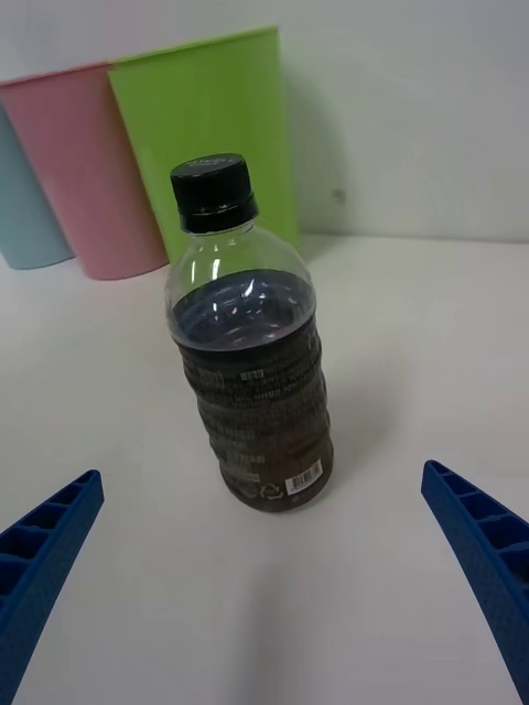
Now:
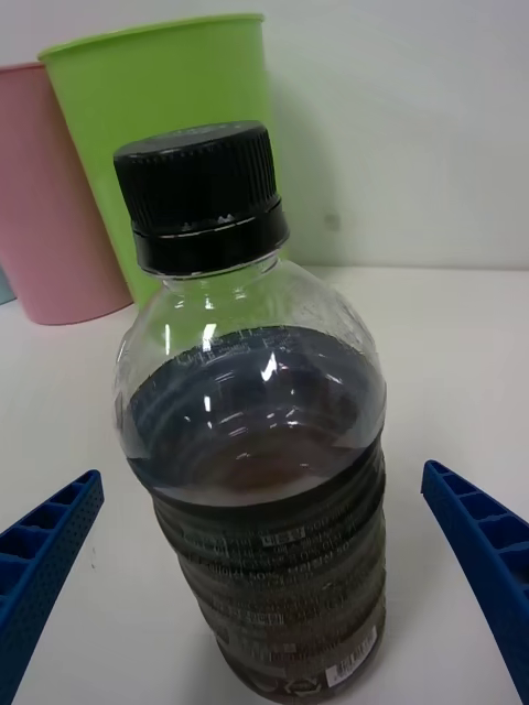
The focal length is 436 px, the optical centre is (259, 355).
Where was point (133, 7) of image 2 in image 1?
[174, 8]
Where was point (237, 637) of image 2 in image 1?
[231, 452]
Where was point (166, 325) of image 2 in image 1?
[194, 261]
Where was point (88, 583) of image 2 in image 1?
[138, 449]
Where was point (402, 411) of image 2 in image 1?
[373, 348]
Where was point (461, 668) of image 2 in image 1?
[376, 496]
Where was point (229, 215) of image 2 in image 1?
[224, 204]
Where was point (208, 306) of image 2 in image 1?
[216, 250]
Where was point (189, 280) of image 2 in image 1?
[205, 236]
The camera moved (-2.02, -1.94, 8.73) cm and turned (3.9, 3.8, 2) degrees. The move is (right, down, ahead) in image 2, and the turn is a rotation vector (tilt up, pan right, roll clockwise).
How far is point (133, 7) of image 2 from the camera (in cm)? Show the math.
Match in image 1: (174, 8)
Lens distortion: too large to triangulate
Estimated depth ≈ 39.4 cm
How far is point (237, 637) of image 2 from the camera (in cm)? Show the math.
Match in image 1: (231, 452)
Lens distortion: small
With the camera's turn undone = (231, 452) rotated by (-3.9, -3.8, -2) degrees = (205, 486)
Disparity in y = 486 - 637 = -151 px
Pixels from centre = 486 - 355 = 131 px
Depth = (focal length × move down - pixels from centre × move ahead) / disparity = (436 × (-1.94) - 131 × 8.73) / (-151) = (-845.84 - 1143.63) / (-151) = -1989.47 / (-151) = 13.2 cm
